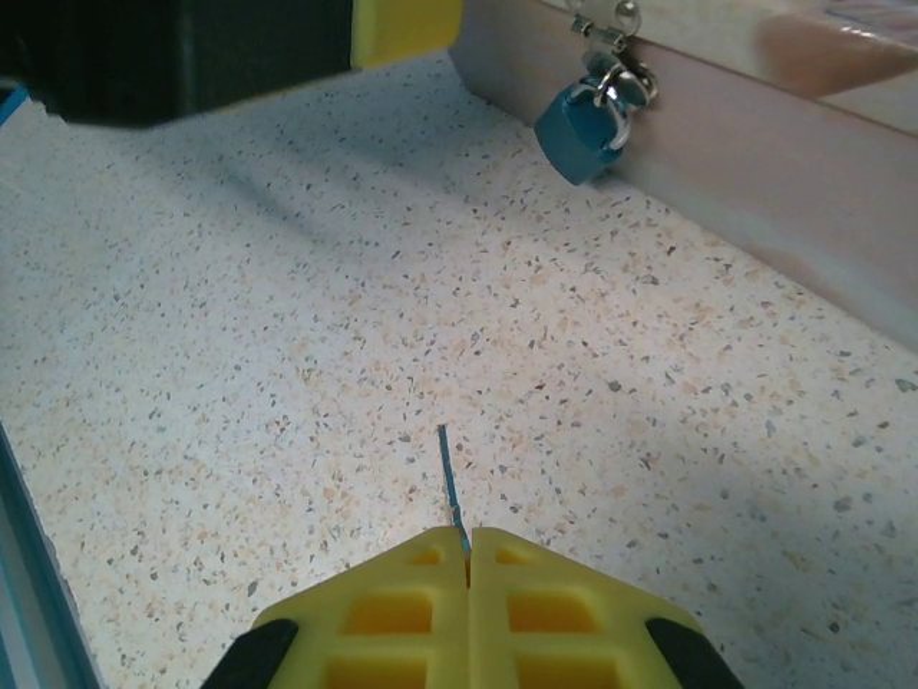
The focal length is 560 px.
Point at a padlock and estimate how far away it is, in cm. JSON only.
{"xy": [581, 135], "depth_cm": 15.8}
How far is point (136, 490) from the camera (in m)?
0.231
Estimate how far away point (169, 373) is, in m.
0.252
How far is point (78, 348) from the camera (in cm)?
29.0
